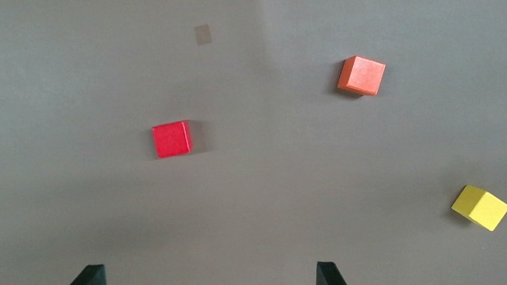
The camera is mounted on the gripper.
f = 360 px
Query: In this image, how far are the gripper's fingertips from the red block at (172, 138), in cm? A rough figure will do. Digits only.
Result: 39
